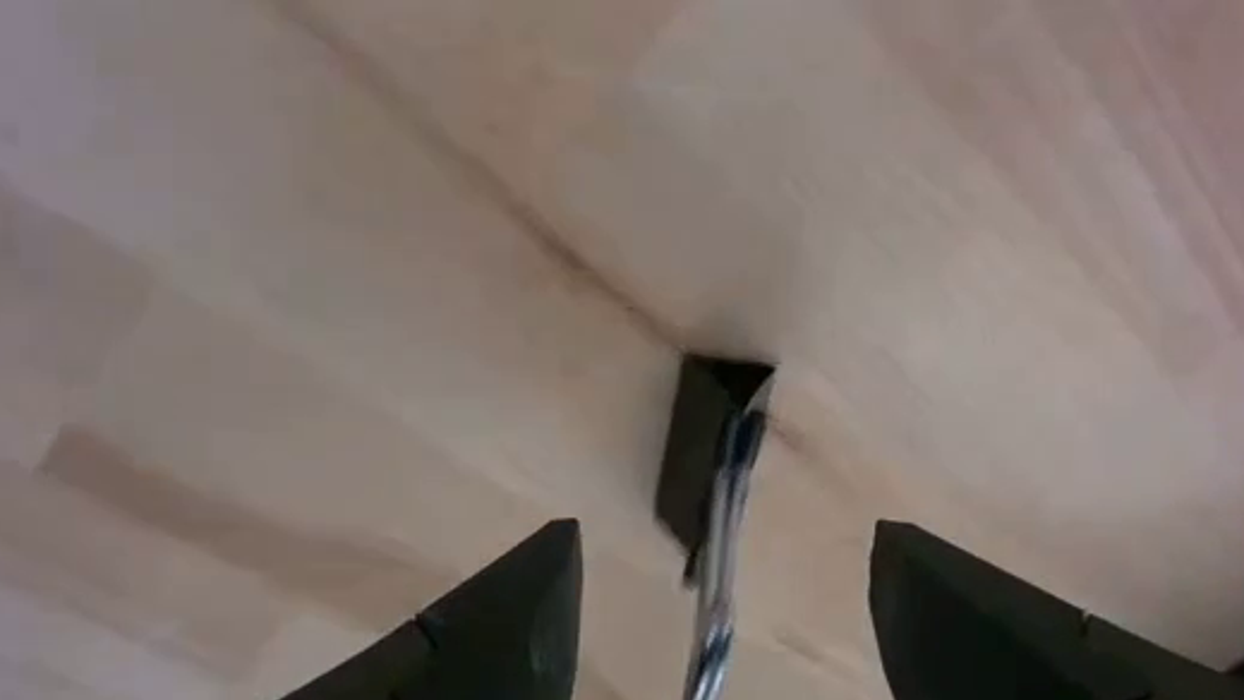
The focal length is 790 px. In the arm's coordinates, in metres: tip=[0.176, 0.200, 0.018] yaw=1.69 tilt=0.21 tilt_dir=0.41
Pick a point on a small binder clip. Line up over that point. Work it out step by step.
Small binder clip: pixel (710, 519)
Spot straight below the gripper: (722, 458)
Gap right in the picture ≈ -0.002 m
Gap up in the picture ≈ -0.011 m
Picture right, in the arm's axes = (cos(yaw), sin(yaw)) = (cos(1.69), sin(1.69)) = (-0.119, 0.993)
Picture up, in the arm's axes = (-sin(yaw), cos(yaw)) = (-0.993, -0.119)
Move = gap right * picture right + gap up * picture up = -0.002 * (-0.119, 0.993) + (-0.011) * (-0.993, -0.119) = (0.011, -0.001) m
Target = tip + move = (0.176, 0.200) + (0.011, -0.001) = (0.187, 0.199) m
Length of the move = sqrt(0.011^2 + (-0.001)^2) = 0.011 m
Already lined up (within 0.02 m)? 0.011 < 0.02, so yes
